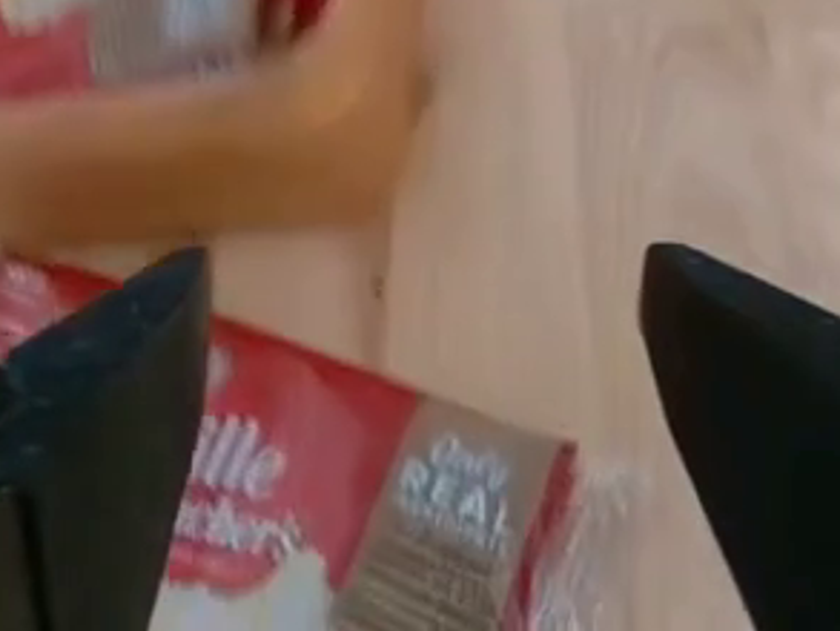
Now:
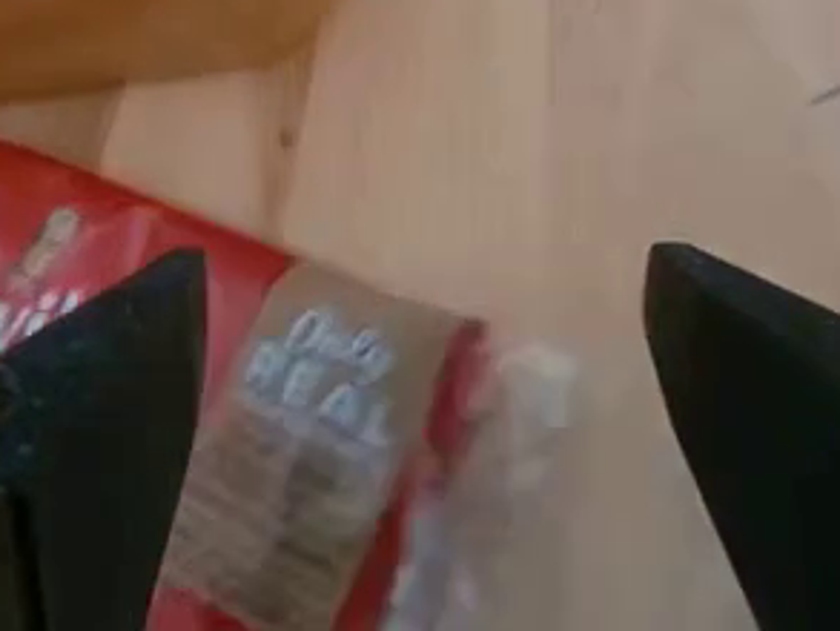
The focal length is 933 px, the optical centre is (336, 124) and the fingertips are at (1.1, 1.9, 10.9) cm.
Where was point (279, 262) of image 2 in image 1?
[412, 398]
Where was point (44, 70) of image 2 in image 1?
[156, 222]
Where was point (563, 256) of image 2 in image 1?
[612, 386]
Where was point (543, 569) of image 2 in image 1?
[622, 616]
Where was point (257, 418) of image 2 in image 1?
[412, 516]
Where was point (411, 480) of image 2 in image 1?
[531, 559]
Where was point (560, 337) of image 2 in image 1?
[618, 445]
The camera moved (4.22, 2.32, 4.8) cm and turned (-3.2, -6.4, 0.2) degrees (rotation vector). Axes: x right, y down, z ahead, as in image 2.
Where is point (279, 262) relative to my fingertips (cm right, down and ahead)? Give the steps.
In image 1: (412, 398)
Lens distortion: small
Corrected for the turn = (412, 398) rotated by (3.2, 6.4, -0.2) degrees = (517, 346)
Shift in x = 517 - 279 = 238 px
Pixels from centre = 517 - 336 = 181 px
Depth = (focal length × move right - pixels from centre × move ahead) / shift = (933 × 4.22 - 181 × 4.8) / 238 = (3937.26 - 868.8) / 238 = 3068.46 / 238 = 12.9 cm
Right of the camera = (x - centre x) × depth / focal length = (279 - 336) × 12.9 / 933 = -0.8 cm
Down from the camera = (y - centre y) × depth / focal length = (262 - 124) × 12.9 / 933 = 1.9 cm
From the fingertips = (right, down, depth) - fingertips = (-0.8, 1.9, 12.9) - (1.1, 1.9, 10.9) = (-1.9, 0.0, 2.0) cm
Between the fingers? no
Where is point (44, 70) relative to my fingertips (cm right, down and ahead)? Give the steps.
In image 1: (156, 222)
Lens distortion: small
Corrected for the turn = (156, 222) rotated by (3.2, 6.4, -0.2) degrees = (263, 169)
Shift in x = 263 - 44 = 219 px
Pixels from centre = 263 - 336 = -73 px
Depth = (focal length × move right - pixels from centre × move ahead) / shift = (933 × 4.22 - (-73) × 4.8) / 219 = (3937.26 - (-350.4)) / 219 = 4287.66 / 219 = 19.6 cm
Right of the camera = (x - centre x) × depth / focal length = (44 - 336) × 19.6 / 933 = -6.1 cm
Down from the camera = (y - centre y) × depth / focal length = (70 - 124) × 19.6 / 933 = -1.1 cm
From the fingertips = (right, down, depth) - fingertips = (-6.1, -1.1, 19.6) - (1.1, 1.9, 10.9) = (-7.2, -3.0, 8.7) cm
Between the fingers? no
